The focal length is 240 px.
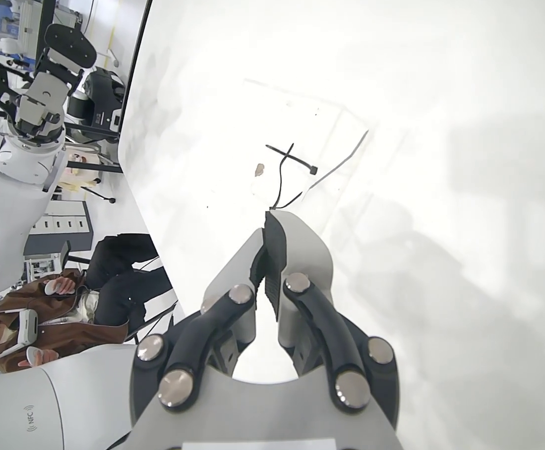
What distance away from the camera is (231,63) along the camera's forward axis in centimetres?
25.5

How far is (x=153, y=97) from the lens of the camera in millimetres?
383

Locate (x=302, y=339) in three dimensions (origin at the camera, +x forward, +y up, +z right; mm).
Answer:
(82, -40, 9)

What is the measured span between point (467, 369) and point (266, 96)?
251 millimetres

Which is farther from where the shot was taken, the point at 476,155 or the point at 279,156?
the point at 279,156

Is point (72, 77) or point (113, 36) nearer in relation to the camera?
point (72, 77)

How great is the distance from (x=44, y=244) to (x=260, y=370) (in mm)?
3414

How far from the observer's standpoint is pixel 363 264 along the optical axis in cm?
17.1

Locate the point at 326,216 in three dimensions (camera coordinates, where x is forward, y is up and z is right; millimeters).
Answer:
(188, 3, 40)

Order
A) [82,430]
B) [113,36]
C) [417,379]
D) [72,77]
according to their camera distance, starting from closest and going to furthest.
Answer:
[417,379], [72,77], [82,430], [113,36]

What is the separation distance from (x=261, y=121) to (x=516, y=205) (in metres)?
0.199

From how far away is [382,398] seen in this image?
0.062 m

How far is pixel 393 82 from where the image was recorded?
149 millimetres

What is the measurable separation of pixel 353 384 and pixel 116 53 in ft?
10.617

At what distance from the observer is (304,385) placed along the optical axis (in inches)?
2.51

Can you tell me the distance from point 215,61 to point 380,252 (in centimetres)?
27.9

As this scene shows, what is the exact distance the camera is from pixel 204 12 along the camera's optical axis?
0.286m

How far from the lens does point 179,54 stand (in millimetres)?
326

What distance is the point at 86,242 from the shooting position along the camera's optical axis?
2.797m

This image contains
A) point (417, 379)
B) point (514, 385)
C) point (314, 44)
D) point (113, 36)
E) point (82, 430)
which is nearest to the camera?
point (514, 385)

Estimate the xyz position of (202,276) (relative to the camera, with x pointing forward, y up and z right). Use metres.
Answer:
(0.311, -0.070, -0.094)

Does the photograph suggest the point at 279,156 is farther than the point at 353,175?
Yes
